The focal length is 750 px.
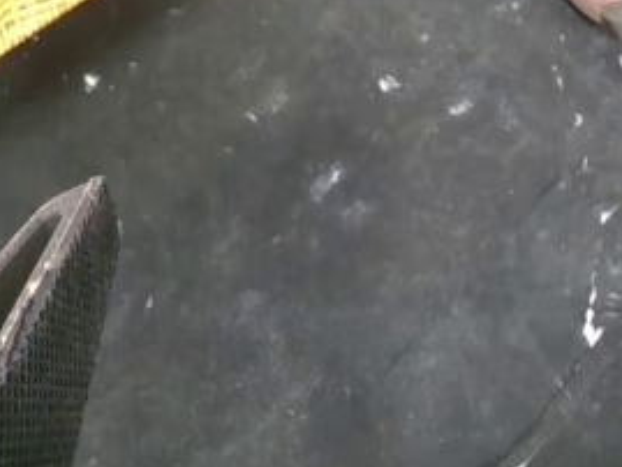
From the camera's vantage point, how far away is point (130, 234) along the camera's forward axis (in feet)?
0.83

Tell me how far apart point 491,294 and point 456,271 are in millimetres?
15

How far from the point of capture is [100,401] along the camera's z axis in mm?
238

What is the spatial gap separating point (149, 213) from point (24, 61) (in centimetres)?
7.0

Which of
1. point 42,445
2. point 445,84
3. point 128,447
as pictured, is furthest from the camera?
point 445,84

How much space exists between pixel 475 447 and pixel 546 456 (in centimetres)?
2.6

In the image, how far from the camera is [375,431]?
0.817ft

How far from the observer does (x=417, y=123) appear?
0.914 feet

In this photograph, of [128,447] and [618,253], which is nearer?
[128,447]

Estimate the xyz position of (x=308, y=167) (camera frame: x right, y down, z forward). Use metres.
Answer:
(-0.001, -0.024, 0.268)

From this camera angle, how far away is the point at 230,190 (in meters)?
0.26

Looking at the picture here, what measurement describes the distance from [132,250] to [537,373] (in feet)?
0.48

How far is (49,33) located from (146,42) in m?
0.03

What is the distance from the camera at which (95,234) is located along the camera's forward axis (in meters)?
0.11

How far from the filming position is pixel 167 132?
26.3 cm

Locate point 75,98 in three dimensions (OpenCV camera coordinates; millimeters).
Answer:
(-81, -47, 260)

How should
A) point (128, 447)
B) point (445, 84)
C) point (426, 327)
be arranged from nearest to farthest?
point (128, 447)
point (426, 327)
point (445, 84)

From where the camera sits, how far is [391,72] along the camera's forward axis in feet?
0.93

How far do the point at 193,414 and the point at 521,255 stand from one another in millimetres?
129

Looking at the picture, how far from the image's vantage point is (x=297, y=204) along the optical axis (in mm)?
264

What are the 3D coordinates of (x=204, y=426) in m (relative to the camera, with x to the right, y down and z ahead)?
(-0.034, 0.062, 0.241)

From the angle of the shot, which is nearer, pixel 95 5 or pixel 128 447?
pixel 128 447
